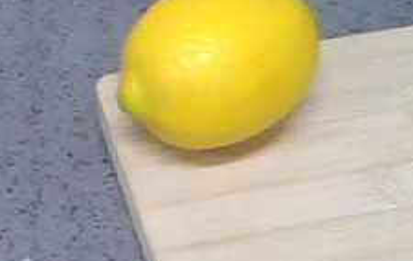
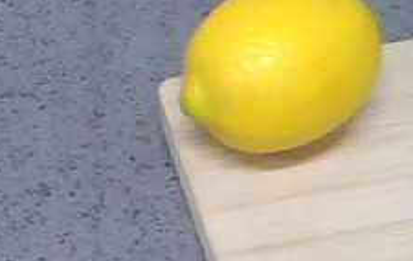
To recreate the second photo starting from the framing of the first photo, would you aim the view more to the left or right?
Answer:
left
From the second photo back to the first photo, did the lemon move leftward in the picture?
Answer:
yes
